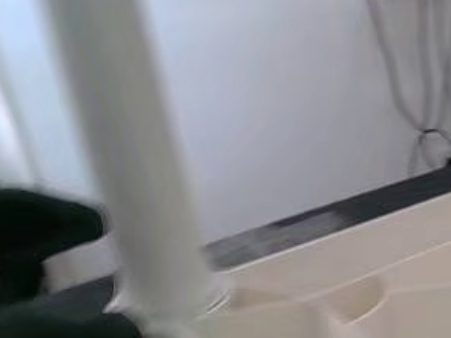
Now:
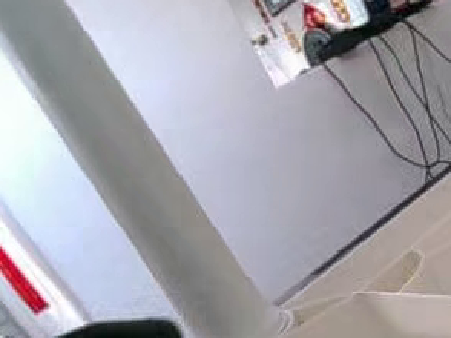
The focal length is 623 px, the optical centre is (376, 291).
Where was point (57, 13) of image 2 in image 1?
out of view
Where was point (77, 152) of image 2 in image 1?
[58, 31]
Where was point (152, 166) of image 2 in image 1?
[139, 82]
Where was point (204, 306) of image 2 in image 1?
[141, 254]
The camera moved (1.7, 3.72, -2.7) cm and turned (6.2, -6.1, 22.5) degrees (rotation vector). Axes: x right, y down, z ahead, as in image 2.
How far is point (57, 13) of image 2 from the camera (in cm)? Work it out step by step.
In image 1: out of view, so can't triangulate
Depth by eye: about 26.0 cm
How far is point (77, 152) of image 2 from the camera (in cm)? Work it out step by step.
In image 1: (58, 31)
Lens distortion: small
Corrected for the turn = (58, 31) rotated by (-6.2, 6.1, -22.5) degrees = (88, 233)
Parallax in y = 233 - 152 = 81 px
Pixels from centre = 233 - 291 = -58 px
Depth = (focal length * move down - pixels from centre * move ahead) / parallax = (623 * 3.72 - (-58) * (-2.7)) / 81 = (2317.56 - 156.6) / 81 = 2160.96 / 81 = 26.7 cm
